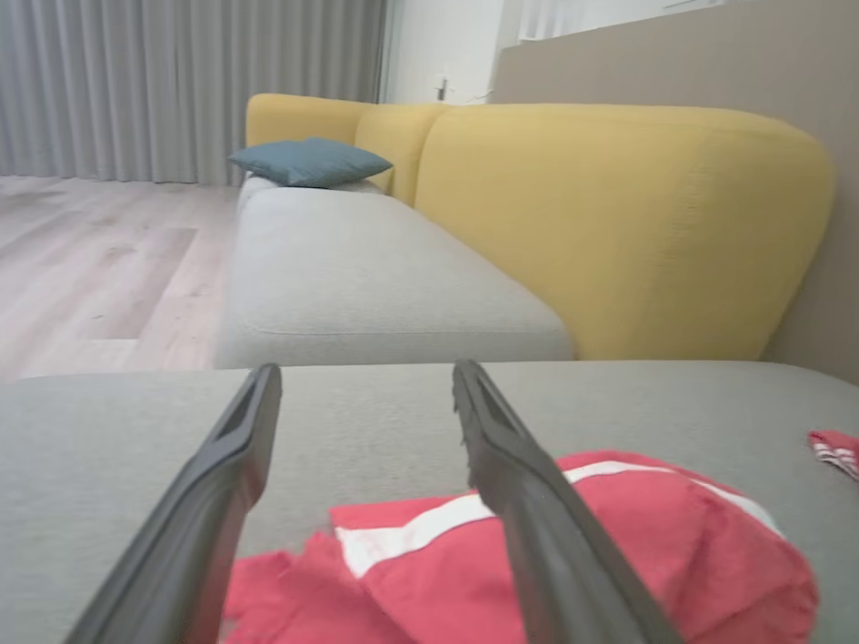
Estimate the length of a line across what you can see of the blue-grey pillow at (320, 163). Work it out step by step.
Actual size ~ 64.3 cm
Edge pixels: (231, 157), (391, 168)
Apparent size = sqrt((391 - 231)**2 + (168 - 157)**2) = 160 px
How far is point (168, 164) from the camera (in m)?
3.37
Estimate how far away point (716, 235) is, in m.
0.60
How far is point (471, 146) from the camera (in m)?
1.20
